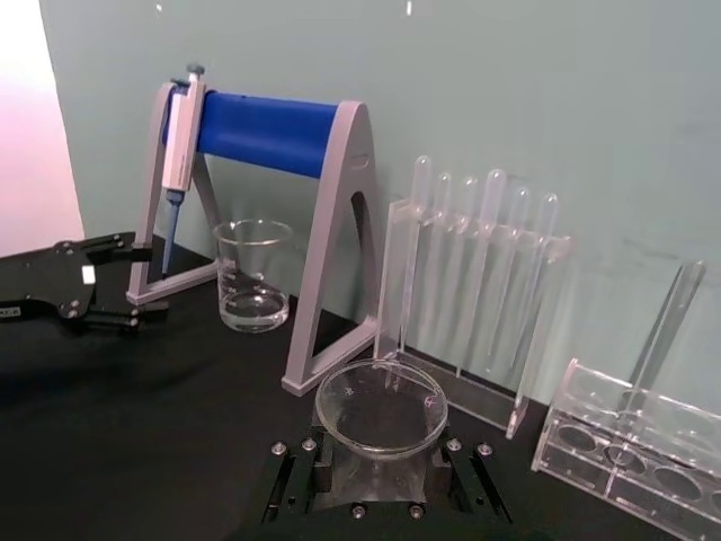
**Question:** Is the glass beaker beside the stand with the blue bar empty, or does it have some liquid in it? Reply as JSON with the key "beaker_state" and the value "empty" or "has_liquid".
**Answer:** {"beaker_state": "has_liquid"}

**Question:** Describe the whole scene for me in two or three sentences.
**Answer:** Lab equipment is set out on a black surface in front of a plain grey-green wall. A stand with a blue bar holds a pipette on the left with a glass beaker beside it, and to the right are a clear rack of upright slim plastic pieces and another clear rack holding a tube. In the foreground, a black gripper holds a clear beaker, and part of another black gripper shows at the left edge.

**Question:** Could you estimate how much farther the spot at pixel <549, 103> is from the camera than the spot at pixel <358, 464>?
**Answer:** Close to 23.4 cm.

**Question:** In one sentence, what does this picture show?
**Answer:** It shows a robot gripper holding a clear beaker over a black surface with a pipette stand, another beaker and clear racks of lab items.

**Question:** Looking at this photo, what's the depth of the pipette at pixel <181, 140>?
**Answer:** Its depth is about 48.4 cm.

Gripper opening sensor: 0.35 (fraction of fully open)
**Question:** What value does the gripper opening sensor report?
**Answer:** The gripper opening sensor reads 0.35 of fully open.

**Question:** Estimate, in the real 3D scene, the distance from the pipette at pixel <181, 140> to the spot at pixel <602, 285>.
**Answer:** Just about 44.7 cm.

**Question:** How far from the camera would you say the spot at pixel <410, 96> is?
**Answer:** Around 44.6 cm.

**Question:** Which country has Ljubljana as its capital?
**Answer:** Ljubljana is the capital of Slovenia.

